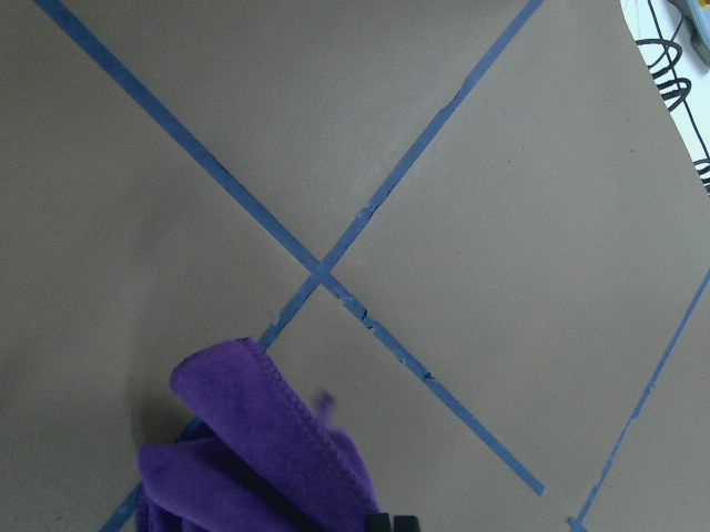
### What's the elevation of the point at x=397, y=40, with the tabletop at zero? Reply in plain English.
Its height is 0.000 m.

